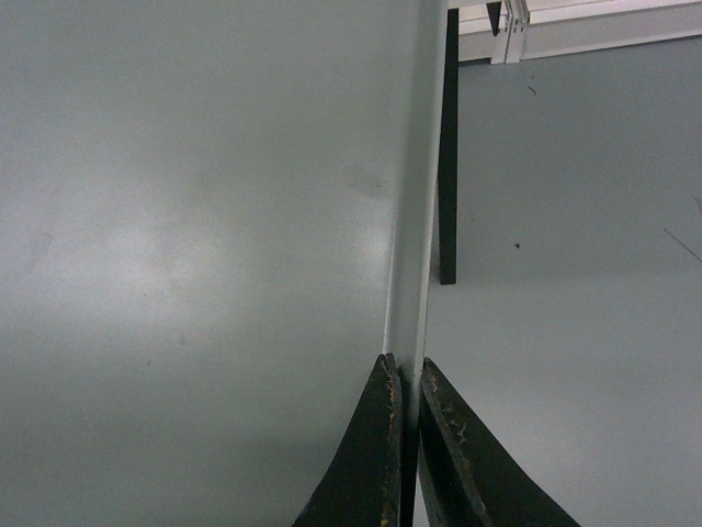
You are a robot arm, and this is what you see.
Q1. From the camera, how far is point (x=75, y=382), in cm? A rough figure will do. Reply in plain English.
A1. Point (x=75, y=382) sits about 11 cm away.

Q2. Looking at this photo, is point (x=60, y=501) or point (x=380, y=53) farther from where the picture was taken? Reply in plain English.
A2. Point (x=380, y=53) is further.

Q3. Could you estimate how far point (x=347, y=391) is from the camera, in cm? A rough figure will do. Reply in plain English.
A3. About 11 cm from the camera.

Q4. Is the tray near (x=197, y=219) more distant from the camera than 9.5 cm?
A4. Yes.

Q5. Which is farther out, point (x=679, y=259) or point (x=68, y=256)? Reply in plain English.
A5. It would be point (x=679, y=259).

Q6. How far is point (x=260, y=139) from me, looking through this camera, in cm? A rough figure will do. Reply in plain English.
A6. Looks like 13 cm.

